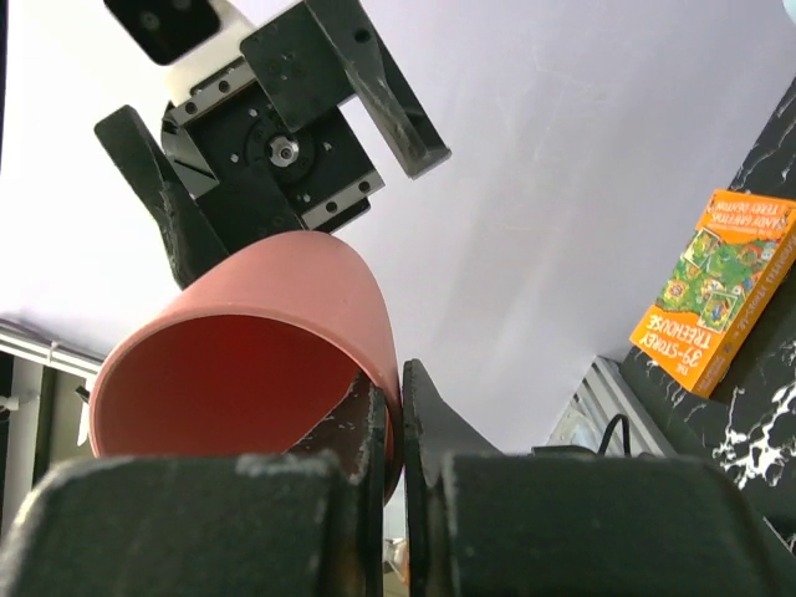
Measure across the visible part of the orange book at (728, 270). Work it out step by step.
Actual size ≈ 19.5 cm
Endpoints: (669, 372), (771, 198)
Size in the image = √((771 - 669)² + (372 - 198)²) = 202 px
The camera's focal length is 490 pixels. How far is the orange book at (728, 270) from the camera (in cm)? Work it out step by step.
Depth = focal length × actual size / size in the image = 490 × 19.5 / 202 = 47.3 cm
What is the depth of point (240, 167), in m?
0.253
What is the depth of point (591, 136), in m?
0.620
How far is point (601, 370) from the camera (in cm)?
70.8
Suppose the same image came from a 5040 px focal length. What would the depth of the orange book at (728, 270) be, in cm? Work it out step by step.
Depth = focal length × actual size / size in the image = 5040 × 19.5 / 202 = 486.5 cm
